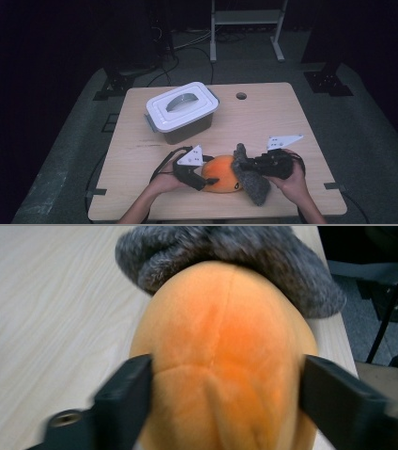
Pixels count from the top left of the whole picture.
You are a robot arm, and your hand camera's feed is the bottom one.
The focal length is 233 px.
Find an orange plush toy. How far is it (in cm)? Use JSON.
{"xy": [222, 370], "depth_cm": 8.3}
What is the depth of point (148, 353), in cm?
9.5
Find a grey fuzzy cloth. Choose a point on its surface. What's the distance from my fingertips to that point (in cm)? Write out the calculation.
Where the fingertips would meet: at (225, 369), depth: about 11.4 cm
Grey fuzzy cloth: at (230, 258), depth: about 10.8 cm
Forward = object depth - fingertip depth = 10.8 - 11.4 = -0.6 cm
Right of the fingertips: about 0.2 cm
Down from the fingertips: about -5.2 cm
Straight-line distance = sqrt(forward^2 + right^2 + down^2) = sqrt((-0.6)^2 + 0.2^2 + (-5.2)^2) = 5.2 cm
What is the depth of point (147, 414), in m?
0.087
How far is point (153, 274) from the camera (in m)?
0.135
